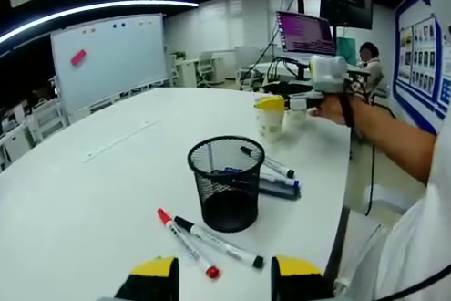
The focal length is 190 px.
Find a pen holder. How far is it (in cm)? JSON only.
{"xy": [220, 180], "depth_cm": 19.2}
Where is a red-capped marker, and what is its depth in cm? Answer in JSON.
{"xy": [212, 272], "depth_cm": 18.9}
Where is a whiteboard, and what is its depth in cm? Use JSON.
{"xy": [123, 59], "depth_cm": 110.7}
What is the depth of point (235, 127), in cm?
52.8
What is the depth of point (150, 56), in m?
1.269
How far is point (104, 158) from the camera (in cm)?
44.8
